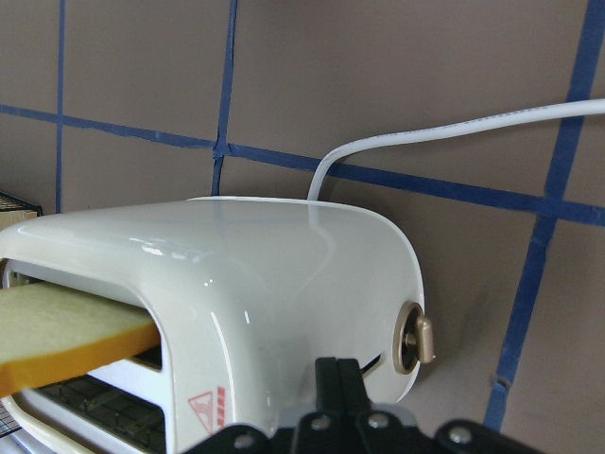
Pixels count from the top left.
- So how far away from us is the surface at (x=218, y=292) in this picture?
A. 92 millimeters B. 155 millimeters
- B
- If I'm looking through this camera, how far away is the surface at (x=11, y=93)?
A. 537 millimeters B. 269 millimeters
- A
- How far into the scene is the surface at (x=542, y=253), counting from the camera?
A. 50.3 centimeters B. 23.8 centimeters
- B
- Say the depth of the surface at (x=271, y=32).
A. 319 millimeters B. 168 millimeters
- A
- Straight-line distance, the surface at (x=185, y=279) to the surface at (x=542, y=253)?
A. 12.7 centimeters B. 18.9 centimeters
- B
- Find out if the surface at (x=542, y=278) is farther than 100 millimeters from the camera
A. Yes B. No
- A
